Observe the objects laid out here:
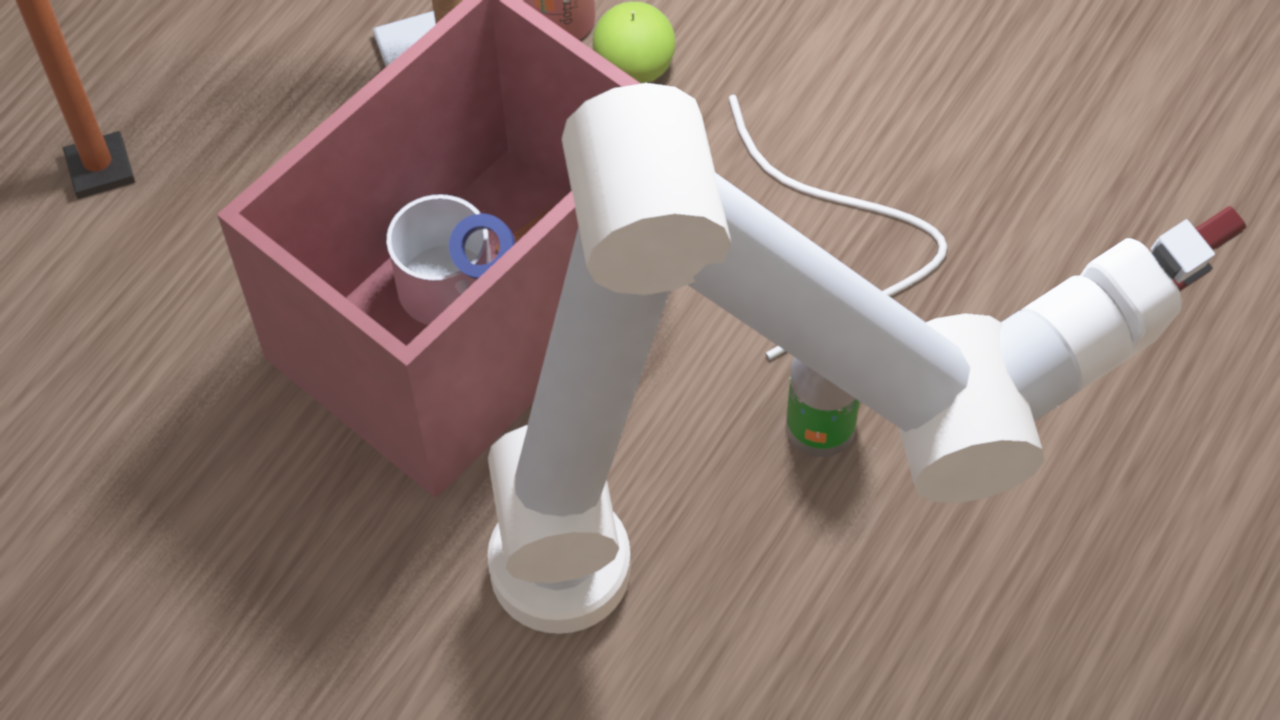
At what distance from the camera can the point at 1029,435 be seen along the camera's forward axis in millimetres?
1355

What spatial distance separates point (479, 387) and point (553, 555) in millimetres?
172

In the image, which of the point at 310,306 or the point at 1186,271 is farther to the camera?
the point at 310,306

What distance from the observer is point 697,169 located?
1.248 metres

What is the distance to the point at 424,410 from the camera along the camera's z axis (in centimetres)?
163.7

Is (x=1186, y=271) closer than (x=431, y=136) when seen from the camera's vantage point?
Yes

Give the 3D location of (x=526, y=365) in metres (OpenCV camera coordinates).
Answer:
(-0.091, 0.004, 1.740)

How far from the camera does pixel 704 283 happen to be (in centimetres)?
128.6

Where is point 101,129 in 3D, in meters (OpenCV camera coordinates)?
(-0.483, -0.207, 1.942)

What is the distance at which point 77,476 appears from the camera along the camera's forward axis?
5.811ft

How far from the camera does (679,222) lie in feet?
4.032

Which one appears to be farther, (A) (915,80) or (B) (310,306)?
(A) (915,80)

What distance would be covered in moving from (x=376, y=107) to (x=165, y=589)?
418 mm

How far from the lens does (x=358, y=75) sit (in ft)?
6.457

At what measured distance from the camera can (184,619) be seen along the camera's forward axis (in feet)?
5.603

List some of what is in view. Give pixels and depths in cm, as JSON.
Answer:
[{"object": "mug", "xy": [429, 255], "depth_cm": 186.4}]

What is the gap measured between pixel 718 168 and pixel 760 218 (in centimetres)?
63.3

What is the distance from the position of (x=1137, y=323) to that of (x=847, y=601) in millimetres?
415
